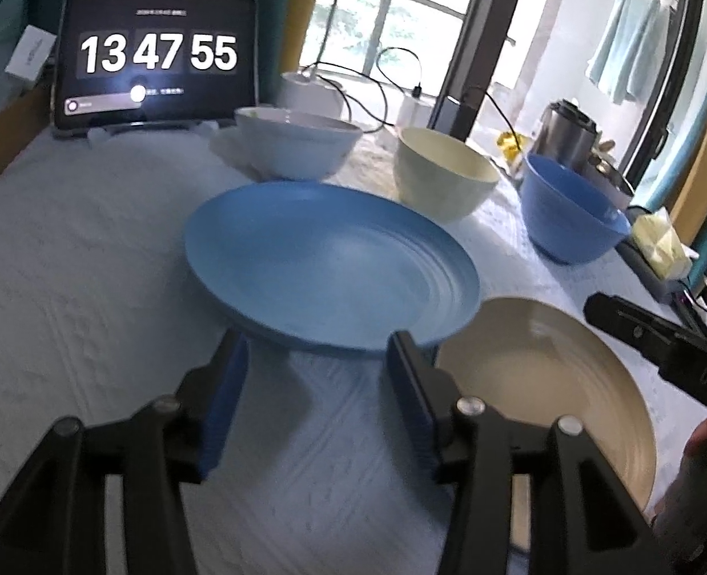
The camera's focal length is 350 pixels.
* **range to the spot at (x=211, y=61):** 12.5 inches.
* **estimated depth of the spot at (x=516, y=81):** 73.9 inches.
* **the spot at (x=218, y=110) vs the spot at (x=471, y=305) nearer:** The spot at (x=471, y=305).
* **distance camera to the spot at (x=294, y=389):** 7.0 inches.
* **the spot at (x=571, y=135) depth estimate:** 15.1 inches.
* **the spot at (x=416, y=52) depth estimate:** 70.2 inches.
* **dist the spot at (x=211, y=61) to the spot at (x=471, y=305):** 14.8 inches.
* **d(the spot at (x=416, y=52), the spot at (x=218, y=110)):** 77.7 inches.
